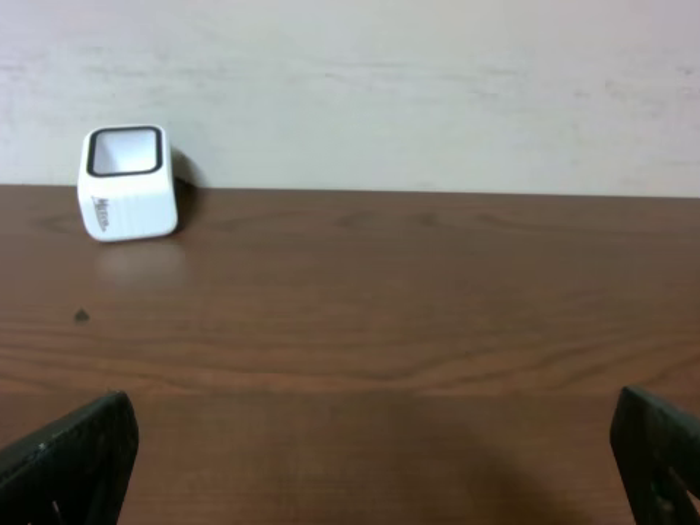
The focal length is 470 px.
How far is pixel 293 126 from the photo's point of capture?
0.56 meters

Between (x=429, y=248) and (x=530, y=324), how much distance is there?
13.8cm

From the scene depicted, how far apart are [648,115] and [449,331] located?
39.2cm

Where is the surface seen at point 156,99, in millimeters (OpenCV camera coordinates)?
(-221, -187, 548)

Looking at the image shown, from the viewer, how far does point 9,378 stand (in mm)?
332

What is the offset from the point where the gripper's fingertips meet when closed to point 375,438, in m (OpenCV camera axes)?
(0.013, 0.075, 0.199)

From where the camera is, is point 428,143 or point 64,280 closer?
point 64,280

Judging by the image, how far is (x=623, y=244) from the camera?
1.656ft

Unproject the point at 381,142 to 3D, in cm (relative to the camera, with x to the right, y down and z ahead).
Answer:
(3.8, -14.5, 56.8)

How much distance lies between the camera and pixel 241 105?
0.55 m

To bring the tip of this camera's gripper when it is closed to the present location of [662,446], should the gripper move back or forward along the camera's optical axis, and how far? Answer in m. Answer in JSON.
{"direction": "back", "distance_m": 0.018}

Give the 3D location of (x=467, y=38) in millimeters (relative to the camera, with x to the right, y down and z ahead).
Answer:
(127, -242, 504)

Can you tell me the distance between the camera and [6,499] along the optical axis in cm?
6.4

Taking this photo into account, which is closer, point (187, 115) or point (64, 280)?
point (64, 280)

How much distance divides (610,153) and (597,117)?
52mm

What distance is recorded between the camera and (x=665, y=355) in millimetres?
357

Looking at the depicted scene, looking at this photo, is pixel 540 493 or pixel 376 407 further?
pixel 376 407

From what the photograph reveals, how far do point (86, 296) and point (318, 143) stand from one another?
30.0 centimetres

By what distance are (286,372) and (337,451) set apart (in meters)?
0.07

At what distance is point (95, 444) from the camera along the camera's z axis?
8.0 centimetres

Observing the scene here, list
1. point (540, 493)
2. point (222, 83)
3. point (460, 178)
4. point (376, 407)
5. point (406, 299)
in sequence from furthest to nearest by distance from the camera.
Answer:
1. point (460, 178)
2. point (222, 83)
3. point (406, 299)
4. point (376, 407)
5. point (540, 493)

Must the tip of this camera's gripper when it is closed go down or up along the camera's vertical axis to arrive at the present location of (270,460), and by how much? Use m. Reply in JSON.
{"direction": "down", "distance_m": 0.082}

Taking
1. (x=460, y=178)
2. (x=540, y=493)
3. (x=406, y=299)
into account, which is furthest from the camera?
(x=460, y=178)

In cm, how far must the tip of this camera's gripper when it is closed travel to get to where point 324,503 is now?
19.0

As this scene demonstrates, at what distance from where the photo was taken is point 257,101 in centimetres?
54.6

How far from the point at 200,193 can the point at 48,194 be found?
0.18m

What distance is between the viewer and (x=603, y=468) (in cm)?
27.5
